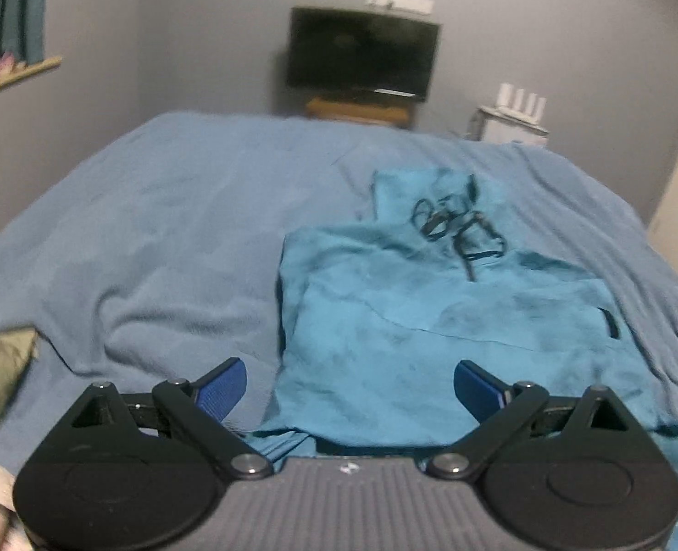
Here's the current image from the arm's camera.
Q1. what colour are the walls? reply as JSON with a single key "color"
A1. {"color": "grey"}

Q2. Is the dark TV near (361,53) nearer than 400 centimetres to the camera or not?
A2. yes

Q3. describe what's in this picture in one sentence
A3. A robot gripper with two blue-padded fingers is in front of a bed with a blue cover and a teal garment laid on it, with a TV and a white router at the back of the room.

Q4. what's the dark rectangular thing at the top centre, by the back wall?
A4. It's a flat-screen TV.

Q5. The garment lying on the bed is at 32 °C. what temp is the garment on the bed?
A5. The garment is at 32 °C.

